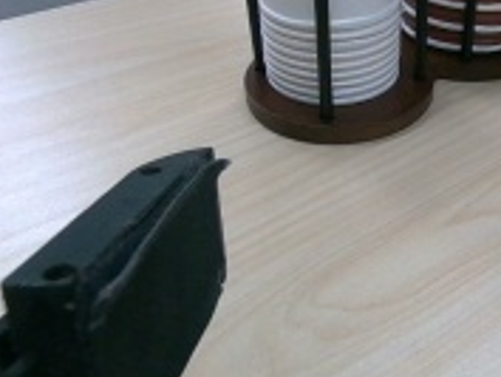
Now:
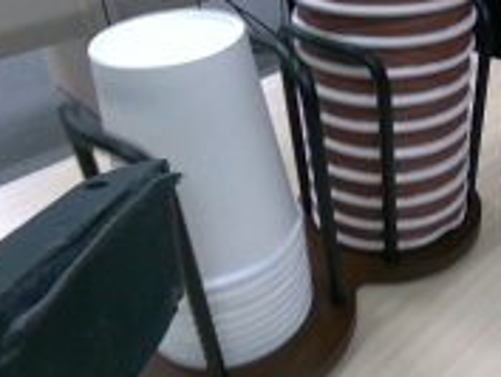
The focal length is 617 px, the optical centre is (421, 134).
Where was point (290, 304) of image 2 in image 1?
[382, 65]
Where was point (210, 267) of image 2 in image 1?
[335, 6]
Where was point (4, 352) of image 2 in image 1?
on the gripper
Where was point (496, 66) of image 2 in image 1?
out of view
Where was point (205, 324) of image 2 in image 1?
[325, 48]
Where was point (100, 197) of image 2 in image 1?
on the gripper
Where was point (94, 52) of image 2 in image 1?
out of view
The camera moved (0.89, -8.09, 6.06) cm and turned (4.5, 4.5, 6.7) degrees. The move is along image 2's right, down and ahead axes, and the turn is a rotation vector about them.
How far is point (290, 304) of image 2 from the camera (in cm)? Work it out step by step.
Match in image 1: (382, 65)
Lens distortion: small
Corrected for the turn = (382, 65) rotated by (-4.5, -4.5, -6.7) degrees = (328, 121)
Parallax in y = 121 − 304 = -183 px
Pixels from centre = 121 − 134 = -13 px
Depth = (focal length × move down − pixels from centre × move ahead) ÷ parallax = (617 × (-8.09) − (-13) × 6.06) ÷ (-183) = (-4991.53 − (-78.78)) ÷ (-183) = -4912.75 ÷ (-183) = 26.8 cm
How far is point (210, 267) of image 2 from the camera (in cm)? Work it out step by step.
Match in image 1: (335, 6)
Lens distortion: small
Corrected for the turn = (335, 6) rotated by (-4.5, -4.5, -6.7) degrees = (275, 68)
Parallax in y = 68 − 267 = -199 px
Pixels from centre = 68 − 134 = -66 px
Depth = (focal length × move down − pixels from centre × move ahead) ÷ parallax = (617 × (-8.09) − (-66) × 6.06) ÷ (-199) = (-4991.53 − (-399.96)) ÷ (-199) = -4591.57 ÷ (-199) = 23.1 cm
